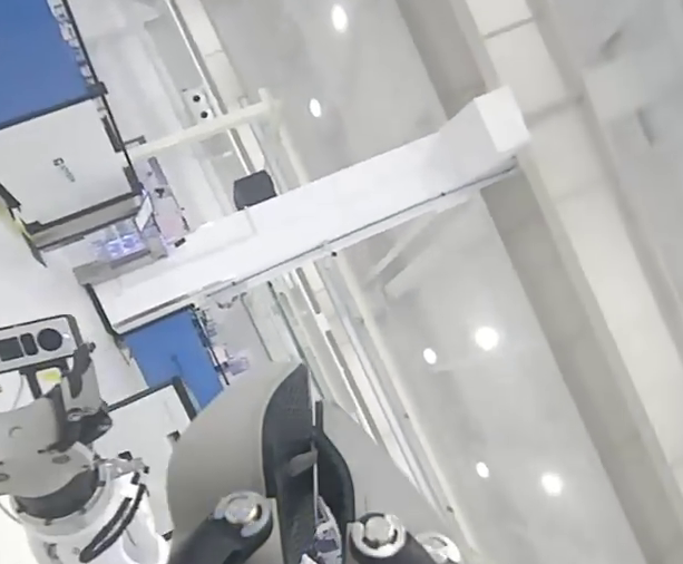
Figure out whether point (161, 55) or point (526, 166) is nearer the camera.
Answer: Point (526, 166)
Please determine how far apart point (161, 55) and point (526, 166) are. [meters]
Answer: 3.13m
Calculate the distance from point (503, 69) to point (550, 207). [meters]
Answer: 0.65m
Please report how much more distance separates the camera from point (550, 207) than from point (361, 468). [meters]
Answer: 2.50m
Estimate the distance from the camera to point (479, 463). [meters]
Answer: 4.20m
